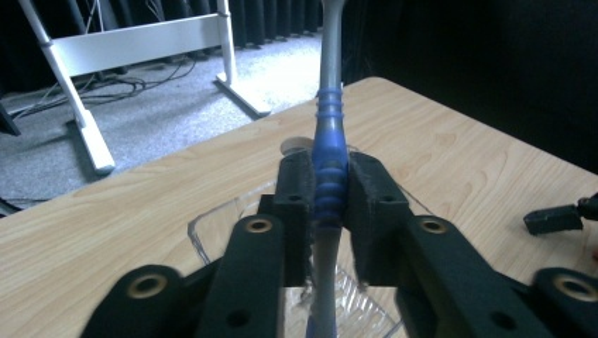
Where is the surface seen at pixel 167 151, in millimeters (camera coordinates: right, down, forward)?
(-540, -71, 1262)

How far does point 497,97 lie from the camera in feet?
3.462

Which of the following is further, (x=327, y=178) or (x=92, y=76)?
(x=92, y=76)

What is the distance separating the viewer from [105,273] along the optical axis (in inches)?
9.55

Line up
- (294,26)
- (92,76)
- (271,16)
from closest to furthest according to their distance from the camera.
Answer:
(92,76), (271,16), (294,26)

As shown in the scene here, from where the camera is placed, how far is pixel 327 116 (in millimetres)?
111

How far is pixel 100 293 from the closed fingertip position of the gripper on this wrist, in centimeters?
21.8

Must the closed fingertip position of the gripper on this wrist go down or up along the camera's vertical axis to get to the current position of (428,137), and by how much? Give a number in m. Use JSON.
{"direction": "up", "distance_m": 0.049}

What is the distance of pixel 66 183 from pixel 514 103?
161.7 cm

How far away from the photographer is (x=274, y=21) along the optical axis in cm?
217.7

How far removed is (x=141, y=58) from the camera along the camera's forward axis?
1326 mm

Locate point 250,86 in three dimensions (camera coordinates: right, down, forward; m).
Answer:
(-0.265, -0.461, 1.715)

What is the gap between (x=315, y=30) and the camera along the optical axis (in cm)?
243.9

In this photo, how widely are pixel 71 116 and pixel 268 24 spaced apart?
1378mm

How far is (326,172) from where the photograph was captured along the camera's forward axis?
0.099 metres

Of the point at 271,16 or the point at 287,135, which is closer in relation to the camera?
the point at 287,135

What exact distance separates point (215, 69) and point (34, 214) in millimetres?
1745

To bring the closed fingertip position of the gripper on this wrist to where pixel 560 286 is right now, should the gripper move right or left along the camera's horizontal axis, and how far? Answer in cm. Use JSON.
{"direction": "right", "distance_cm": 3.9}

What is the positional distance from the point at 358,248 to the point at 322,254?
0.059ft

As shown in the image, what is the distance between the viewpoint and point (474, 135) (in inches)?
16.45

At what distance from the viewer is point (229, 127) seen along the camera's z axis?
1418mm

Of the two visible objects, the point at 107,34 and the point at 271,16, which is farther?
the point at 271,16

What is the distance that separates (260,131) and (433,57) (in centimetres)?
102.2

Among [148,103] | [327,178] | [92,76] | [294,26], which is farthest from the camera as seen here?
[294,26]

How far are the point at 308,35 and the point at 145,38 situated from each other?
1426 mm

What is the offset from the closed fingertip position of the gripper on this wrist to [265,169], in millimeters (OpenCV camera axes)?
(-46, -5, 232)

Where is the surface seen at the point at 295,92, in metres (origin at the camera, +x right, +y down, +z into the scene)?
(-0.011, -0.421, 1.684)
